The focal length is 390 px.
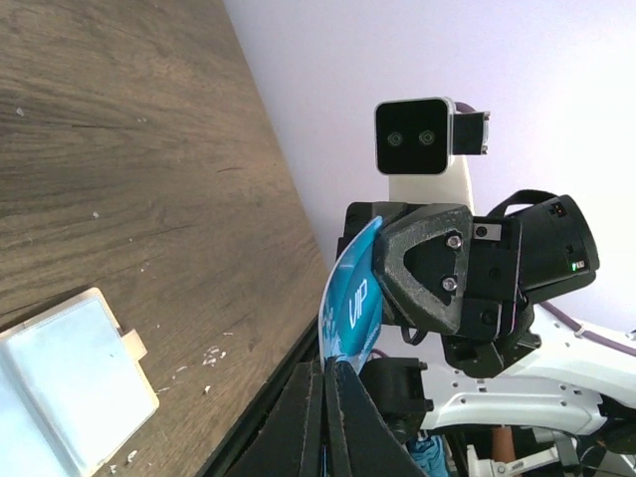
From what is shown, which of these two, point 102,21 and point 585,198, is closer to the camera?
point 102,21

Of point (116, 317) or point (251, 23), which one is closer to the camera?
point (116, 317)

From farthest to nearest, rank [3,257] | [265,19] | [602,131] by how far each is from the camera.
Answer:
[265,19]
[602,131]
[3,257]

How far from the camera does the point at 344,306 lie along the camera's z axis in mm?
124

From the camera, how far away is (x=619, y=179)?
60.7 cm

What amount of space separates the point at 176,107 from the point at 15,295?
0.946 feet

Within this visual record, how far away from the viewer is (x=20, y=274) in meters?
0.24

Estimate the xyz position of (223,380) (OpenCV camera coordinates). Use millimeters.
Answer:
(-93, 140, 381)

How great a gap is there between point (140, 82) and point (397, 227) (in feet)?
1.22

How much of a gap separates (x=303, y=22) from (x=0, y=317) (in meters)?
0.67

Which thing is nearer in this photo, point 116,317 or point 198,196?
point 116,317

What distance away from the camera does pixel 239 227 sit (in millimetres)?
498

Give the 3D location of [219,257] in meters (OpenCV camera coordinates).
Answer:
(-0.111, 0.021, 0.440)

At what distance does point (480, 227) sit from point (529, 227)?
0.07 m

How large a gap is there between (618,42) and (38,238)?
0.76 metres

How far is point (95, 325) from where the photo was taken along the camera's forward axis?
10.22 inches

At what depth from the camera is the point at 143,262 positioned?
33.8cm

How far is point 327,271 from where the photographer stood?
0.73 metres

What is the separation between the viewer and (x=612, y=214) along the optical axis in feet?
2.03

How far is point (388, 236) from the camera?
0.15 metres

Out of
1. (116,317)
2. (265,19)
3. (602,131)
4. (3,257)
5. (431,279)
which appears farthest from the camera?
(265,19)

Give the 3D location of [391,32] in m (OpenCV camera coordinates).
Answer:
(0.126, -0.353, 0.666)

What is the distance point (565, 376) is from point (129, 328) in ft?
1.27
